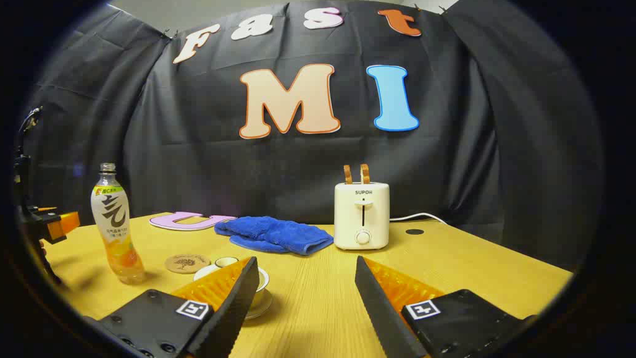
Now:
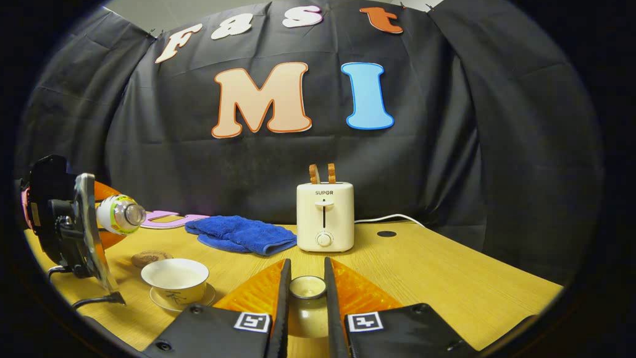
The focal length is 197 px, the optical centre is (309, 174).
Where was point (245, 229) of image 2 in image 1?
[281, 230]
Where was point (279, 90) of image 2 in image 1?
[307, 91]
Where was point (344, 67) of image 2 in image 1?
[369, 70]
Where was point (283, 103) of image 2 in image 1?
[311, 104]
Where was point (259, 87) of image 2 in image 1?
[287, 88]
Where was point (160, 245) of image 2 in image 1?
[192, 247]
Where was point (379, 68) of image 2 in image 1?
[403, 71]
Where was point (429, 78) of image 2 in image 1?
[449, 81]
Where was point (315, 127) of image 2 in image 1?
[343, 128]
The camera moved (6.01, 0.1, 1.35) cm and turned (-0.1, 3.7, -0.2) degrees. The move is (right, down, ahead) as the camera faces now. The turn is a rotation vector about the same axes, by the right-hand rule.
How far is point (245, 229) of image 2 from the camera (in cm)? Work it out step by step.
Same point in image 1: (281, 230)
Lens distortion: too large to triangulate
Estimated depth ≈ 48.3 cm
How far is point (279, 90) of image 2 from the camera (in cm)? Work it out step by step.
Same point in image 1: (307, 91)
Lens distortion: too large to triangulate
Estimated depth ≈ 65.7 cm
